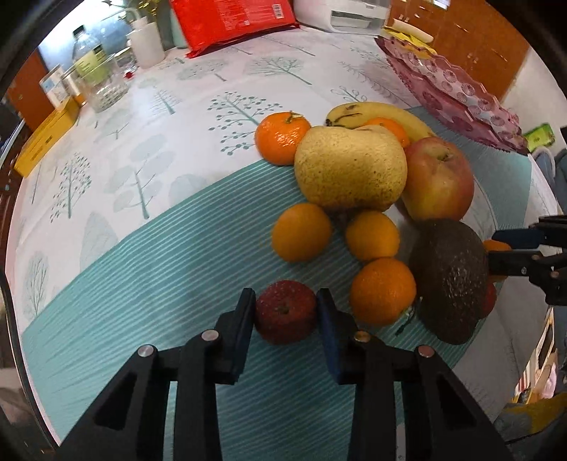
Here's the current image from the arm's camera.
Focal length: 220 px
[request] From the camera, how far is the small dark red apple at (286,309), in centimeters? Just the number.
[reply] 9.9
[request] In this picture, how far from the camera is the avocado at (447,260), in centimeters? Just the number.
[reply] 8.9
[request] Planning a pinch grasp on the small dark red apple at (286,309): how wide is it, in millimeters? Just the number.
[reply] 30
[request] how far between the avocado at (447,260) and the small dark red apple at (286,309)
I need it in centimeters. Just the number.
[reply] 8.8
